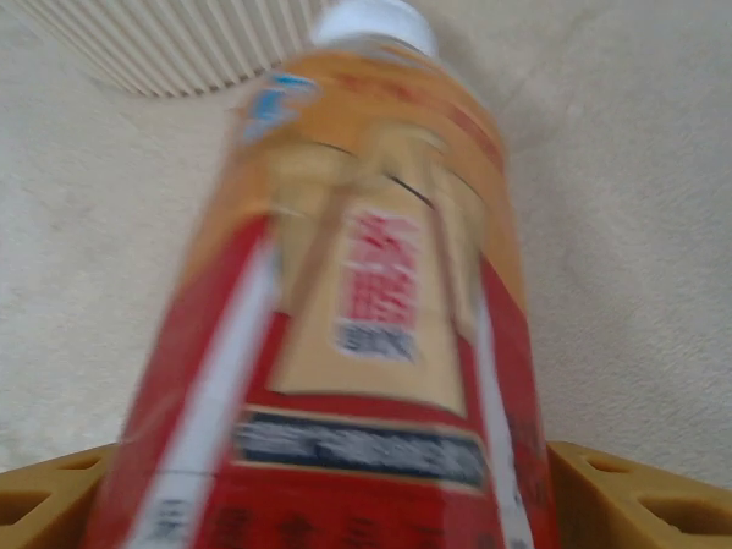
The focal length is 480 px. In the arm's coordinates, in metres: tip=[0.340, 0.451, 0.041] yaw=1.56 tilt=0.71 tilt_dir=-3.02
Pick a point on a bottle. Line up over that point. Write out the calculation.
Bottle: at (366, 307)
Going straight down, the gripper lands at: (341, 464)
Error right in the picture: about 0.008 m
Error up in the picture: about 0.024 m
Picture right, in the arm's axes = (cos(yaw), sin(yaw)) = (cos(1.56), sin(1.56)) = (0.011, 1.000)
Picture up, in the arm's axes = (-sin(yaw), cos(yaw)) = (-1.000, 0.011)
Move = error right * picture right + error up * picture up = 0.008 * (0.011, 1.000) + 0.024 * (-1.000, 0.011) = (-0.024, 0.008) m
Goal = tip + move = (0.340, 0.451) + (-0.024, 0.008) = (0.316, 0.459) m
Distance to move = sqrt((-0.024)^2 + 0.008^2) = 0.025 m
Lined up already (within 0.02 m)? 0.025 >= 0.02, so no
